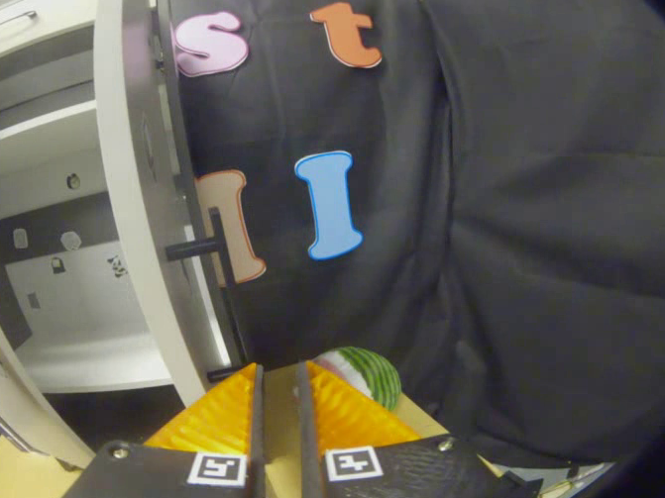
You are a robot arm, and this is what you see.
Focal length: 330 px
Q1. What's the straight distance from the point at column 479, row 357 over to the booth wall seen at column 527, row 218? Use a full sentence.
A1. From the point at column 479, row 357 to the booth wall seen at column 527, row 218 it is 15.4 inches.

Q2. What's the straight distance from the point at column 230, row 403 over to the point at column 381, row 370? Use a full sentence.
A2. From the point at column 230, row 403 to the point at column 381, row 370 it is 16.6 inches.

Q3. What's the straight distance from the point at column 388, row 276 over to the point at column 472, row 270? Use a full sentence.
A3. From the point at column 388, row 276 to the point at column 472, row 270 it is 7.7 inches.

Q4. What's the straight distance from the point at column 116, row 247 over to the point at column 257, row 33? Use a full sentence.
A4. From the point at column 116, row 247 to the point at column 257, row 33 it is 22.9 inches.

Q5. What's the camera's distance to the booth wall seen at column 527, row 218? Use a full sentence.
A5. The range from the camera to the booth wall seen at column 527, row 218 is 19.7 inches.

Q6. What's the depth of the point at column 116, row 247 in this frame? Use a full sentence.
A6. In camera coordinates, the point at column 116, row 247 has a depth of 17.7 inches.

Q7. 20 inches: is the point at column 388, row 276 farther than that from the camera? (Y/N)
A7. Y

